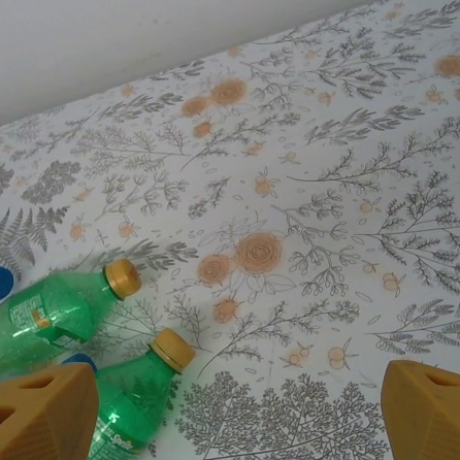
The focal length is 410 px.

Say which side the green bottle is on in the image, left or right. left
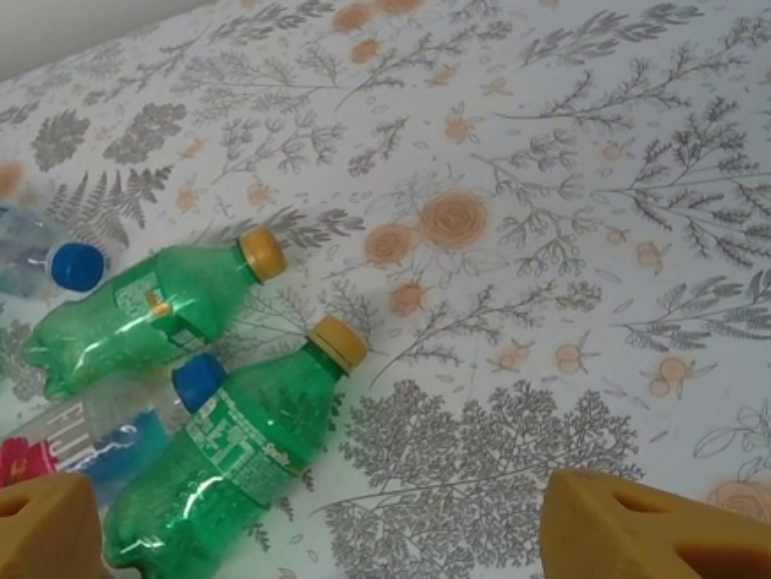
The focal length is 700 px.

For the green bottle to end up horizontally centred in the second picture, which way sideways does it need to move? right
